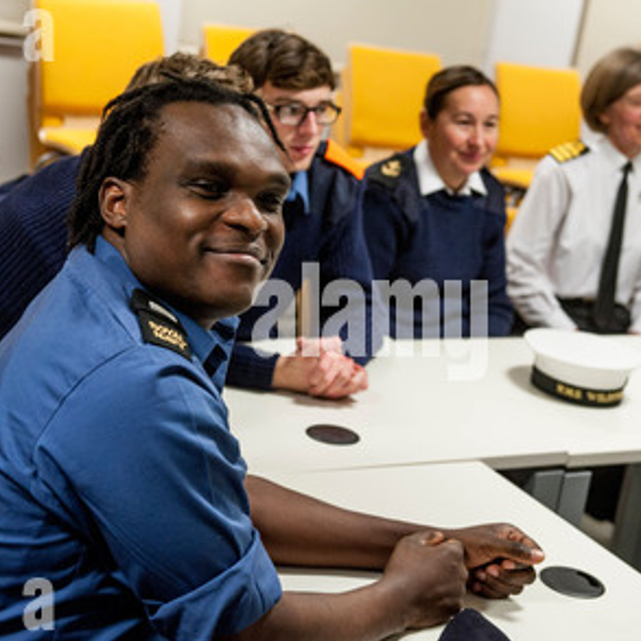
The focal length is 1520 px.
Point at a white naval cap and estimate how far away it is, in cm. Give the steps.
Location: (580, 366)
Endpoints: (526, 340), (628, 377)
Size in the image = √((628 - 526)² + (377 - 340)²) = 109 px
Physical size ≈ 21.2 cm
Distance from the camera = focal length · physical size / size in the image = 1520 · 21.2 / 109 = 295.6 cm
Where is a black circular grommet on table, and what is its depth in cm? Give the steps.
Location: (572, 583)
Endpoints: (539, 572), (602, 591)
Size in the image = √((602 - 539)² + (591 - 572)²) = 66 px
Physical size ≈ 9.6 cm
Distance from the camera = focal length · physical size / size in the image = 1520 · 9.6 / 66 = 221.1 cm
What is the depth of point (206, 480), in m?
1.719
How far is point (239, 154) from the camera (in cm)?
181.9
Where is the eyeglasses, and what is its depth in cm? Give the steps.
Location: (300, 114)
Endpoints: (270, 110), (340, 114)
Size in the image = √((340 - 270)² + (114 - 110)²) = 70 px
Physical size ≈ 13.9 cm
Distance from the camera = focal length · physical size / size in the image = 1520 · 13.9 / 70 = 301.8 cm
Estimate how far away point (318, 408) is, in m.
2.761
